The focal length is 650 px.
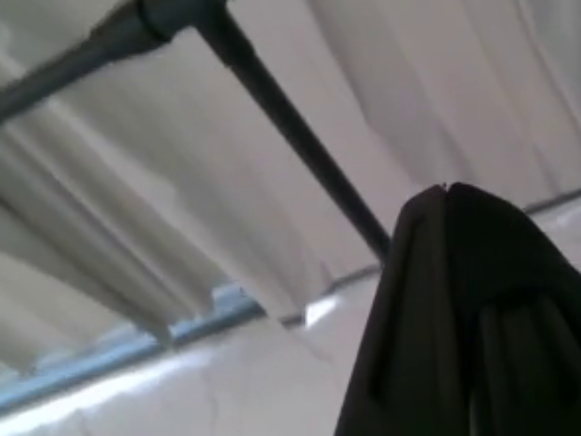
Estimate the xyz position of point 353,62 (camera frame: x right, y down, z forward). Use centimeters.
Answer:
(14.1, -32.8, 135.8)

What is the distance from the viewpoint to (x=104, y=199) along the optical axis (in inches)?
65.21

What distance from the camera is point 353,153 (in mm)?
1491

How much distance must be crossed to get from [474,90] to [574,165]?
0.332 meters

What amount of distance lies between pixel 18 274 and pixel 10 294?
0.344 ft

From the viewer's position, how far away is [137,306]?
6.272ft

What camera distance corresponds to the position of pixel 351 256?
1755mm

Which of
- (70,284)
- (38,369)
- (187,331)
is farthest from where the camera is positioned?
(38,369)

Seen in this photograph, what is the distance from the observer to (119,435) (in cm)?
196.6

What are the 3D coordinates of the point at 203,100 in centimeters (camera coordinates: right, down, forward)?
(-18.1, -25.6, 145.7)

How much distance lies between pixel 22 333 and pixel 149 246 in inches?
25.96

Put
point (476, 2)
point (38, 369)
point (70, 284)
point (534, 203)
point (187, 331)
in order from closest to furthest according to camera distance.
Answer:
point (476, 2)
point (534, 203)
point (70, 284)
point (187, 331)
point (38, 369)

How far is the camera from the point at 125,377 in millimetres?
2101

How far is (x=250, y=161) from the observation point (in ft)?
5.169

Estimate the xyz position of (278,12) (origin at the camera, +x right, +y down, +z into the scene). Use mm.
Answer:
(-16, -401, 1281)

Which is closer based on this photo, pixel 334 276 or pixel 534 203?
pixel 534 203

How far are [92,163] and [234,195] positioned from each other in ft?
1.089

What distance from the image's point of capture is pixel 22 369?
2252 millimetres

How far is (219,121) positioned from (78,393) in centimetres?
117.6

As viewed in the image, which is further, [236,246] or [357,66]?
[236,246]

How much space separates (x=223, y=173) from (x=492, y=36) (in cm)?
70.4

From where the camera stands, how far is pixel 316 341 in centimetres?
173.9

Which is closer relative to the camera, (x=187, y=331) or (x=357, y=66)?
(x=357, y=66)
